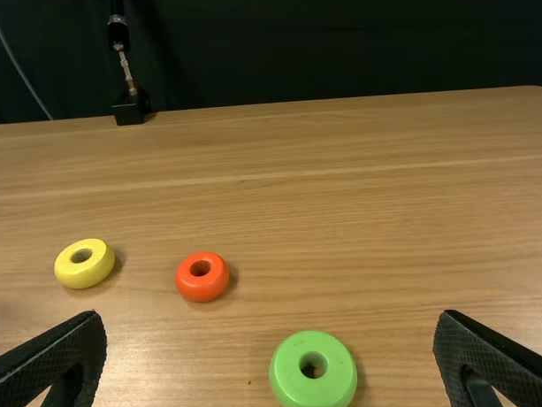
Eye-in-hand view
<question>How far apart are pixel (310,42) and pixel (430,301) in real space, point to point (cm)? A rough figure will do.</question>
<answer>52 centimeters</answer>
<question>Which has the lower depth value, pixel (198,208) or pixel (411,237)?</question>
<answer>pixel (411,237)</answer>
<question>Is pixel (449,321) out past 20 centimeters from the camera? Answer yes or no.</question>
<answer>no</answer>
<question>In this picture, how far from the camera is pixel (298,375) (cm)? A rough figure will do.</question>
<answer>20 centimeters</answer>
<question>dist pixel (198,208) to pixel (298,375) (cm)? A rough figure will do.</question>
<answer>22 centimeters</answer>
